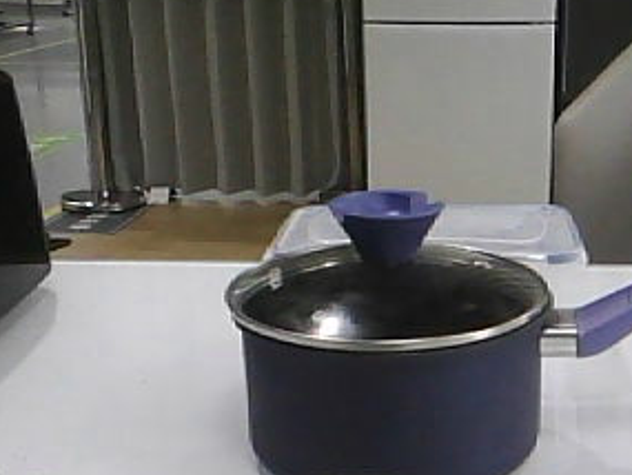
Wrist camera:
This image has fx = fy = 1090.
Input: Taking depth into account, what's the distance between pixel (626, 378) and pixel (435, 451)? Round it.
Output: Approximately 8 inches.
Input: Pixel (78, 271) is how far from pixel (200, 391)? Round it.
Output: Approximately 11 inches.
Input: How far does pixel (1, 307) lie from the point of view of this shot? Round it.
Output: Approximately 32 inches.
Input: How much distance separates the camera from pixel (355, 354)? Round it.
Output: Approximately 20 inches.
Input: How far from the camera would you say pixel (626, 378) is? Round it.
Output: Approximately 27 inches.
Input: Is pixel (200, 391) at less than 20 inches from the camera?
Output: No.
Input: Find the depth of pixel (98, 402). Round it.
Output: Approximately 27 inches.
